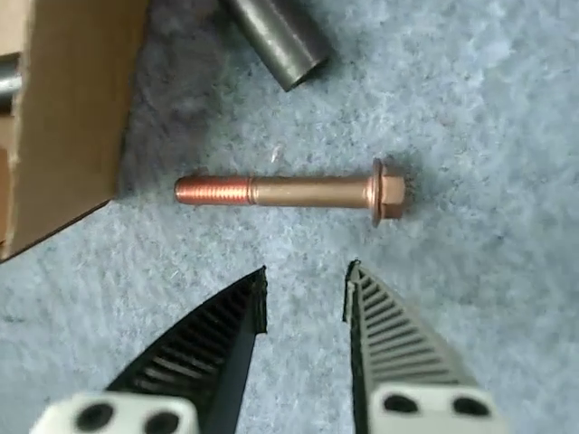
Operator: How far does the camera sit from the cardboard box? Roughly is fine.
Robot: Around 4 inches.
Operator: Camera distance of the spot at pixel (242,294)? Roughly is fine.
Robot: Roughly 5 inches from the viewpoint.
Operator: Say which is more distant from the camera: the spot at pixel (270,263) or the dark sleeve @ (276,35).
Robot: My answer is the spot at pixel (270,263).
